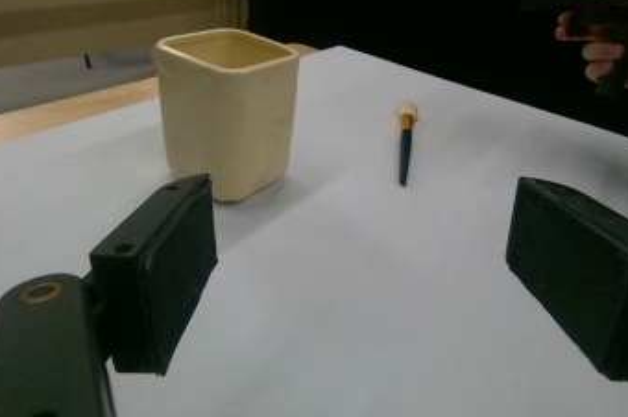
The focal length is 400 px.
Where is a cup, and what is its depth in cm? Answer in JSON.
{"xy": [218, 98], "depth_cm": 26.4}
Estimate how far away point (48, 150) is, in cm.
35.4
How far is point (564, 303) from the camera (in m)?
0.081
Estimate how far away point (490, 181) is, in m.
0.406
